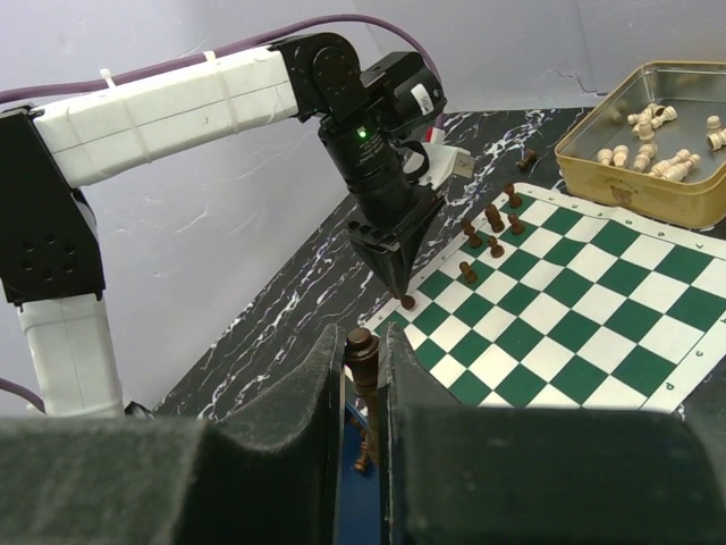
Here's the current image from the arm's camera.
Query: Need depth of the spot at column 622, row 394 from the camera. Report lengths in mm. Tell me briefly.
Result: Around 387 mm.
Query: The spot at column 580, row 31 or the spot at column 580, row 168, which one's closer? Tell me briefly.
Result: The spot at column 580, row 168 is nearer the lens.
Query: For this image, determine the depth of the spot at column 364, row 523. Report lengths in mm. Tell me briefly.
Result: Roughly 436 mm from the viewpoint.
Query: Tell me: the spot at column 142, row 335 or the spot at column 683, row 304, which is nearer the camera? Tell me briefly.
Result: The spot at column 683, row 304 is closer to the camera.
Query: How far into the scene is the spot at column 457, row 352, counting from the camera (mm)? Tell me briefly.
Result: Around 509 mm.
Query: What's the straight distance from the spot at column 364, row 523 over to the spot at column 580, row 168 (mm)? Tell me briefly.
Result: It comes to 425 mm.
